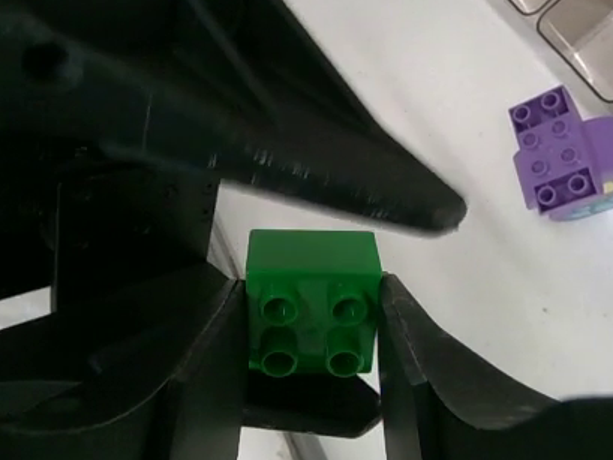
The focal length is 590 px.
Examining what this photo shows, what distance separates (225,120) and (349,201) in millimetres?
27

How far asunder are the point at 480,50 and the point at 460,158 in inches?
3.35

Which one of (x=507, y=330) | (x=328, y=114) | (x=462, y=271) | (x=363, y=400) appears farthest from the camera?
(x=462, y=271)

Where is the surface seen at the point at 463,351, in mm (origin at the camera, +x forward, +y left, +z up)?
(94, -25, -19)

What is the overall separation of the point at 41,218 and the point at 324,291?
7.5 centimetres

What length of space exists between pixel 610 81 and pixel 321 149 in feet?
1.11

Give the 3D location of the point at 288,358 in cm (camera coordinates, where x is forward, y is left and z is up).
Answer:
(14.4, 0.4, -3.1)

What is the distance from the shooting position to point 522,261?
1.303 ft

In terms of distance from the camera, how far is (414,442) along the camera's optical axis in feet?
0.26

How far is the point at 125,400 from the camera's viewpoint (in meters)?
0.08

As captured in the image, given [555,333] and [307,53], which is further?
[555,333]

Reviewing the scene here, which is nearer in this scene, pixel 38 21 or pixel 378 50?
pixel 38 21

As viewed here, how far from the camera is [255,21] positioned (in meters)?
0.14

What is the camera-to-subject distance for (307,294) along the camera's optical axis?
13.8 cm

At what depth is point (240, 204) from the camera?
23.65 inches

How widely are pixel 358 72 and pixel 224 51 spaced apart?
414 mm

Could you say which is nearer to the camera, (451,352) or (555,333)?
(451,352)

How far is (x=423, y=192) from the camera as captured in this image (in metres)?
0.11

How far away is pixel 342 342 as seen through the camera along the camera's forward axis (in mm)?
140

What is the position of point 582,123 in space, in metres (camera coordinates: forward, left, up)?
(0.301, -0.145, 0.056)

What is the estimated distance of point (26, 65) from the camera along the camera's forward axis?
0.10m

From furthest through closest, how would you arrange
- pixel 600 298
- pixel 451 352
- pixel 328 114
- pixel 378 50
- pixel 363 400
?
pixel 378 50 > pixel 600 298 > pixel 363 400 > pixel 328 114 > pixel 451 352

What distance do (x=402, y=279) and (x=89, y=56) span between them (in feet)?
1.25
